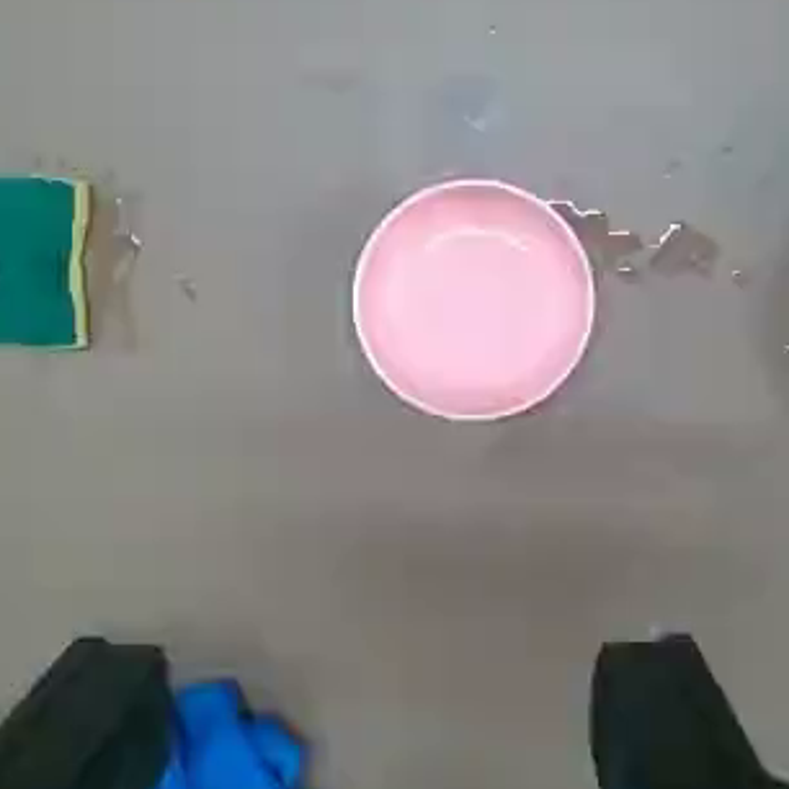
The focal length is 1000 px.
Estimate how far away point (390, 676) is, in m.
0.65
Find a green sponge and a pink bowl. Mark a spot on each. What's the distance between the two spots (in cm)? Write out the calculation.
Green sponge: pixel (27, 223), depth ≈ 59.1 cm
Pink bowl: pixel (475, 300), depth ≈ 59.8 cm
Offset in the image plane ≈ 27.1 cm
Depth offset = 59.8 - 59.1 = 0.7 cm
Distance = √(offset in the image plane² + depth offset²) = √(27.1² + 0.7²) = 27.1 cm
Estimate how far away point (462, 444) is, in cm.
62.4
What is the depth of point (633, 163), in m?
0.60
